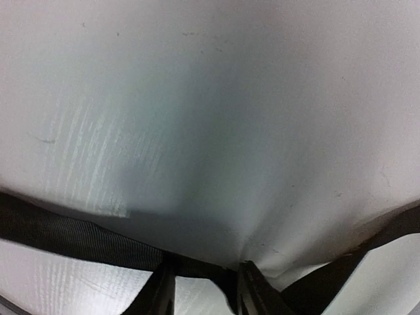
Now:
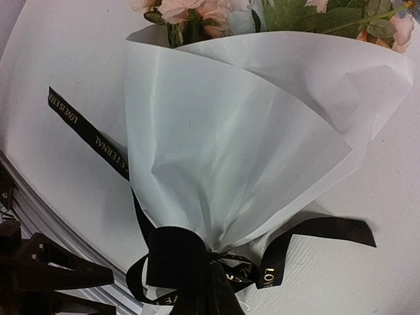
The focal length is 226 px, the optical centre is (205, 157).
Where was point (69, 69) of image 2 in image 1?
out of view
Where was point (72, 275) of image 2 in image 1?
moved
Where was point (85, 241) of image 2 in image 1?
out of view
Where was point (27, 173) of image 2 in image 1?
out of view
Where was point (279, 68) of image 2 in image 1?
out of view
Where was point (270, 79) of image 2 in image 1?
out of view
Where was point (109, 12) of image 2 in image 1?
out of view
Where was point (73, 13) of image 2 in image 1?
out of view
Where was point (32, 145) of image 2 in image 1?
out of view
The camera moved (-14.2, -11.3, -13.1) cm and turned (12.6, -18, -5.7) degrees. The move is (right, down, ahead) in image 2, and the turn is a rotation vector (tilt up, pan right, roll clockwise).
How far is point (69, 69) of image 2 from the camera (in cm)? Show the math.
In image 1: out of view, so can't triangulate
Depth by eye ~ 29.1 cm
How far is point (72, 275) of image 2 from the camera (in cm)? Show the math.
In image 1: it moved, so can't triangulate
Depth by eye ~ 12.7 cm
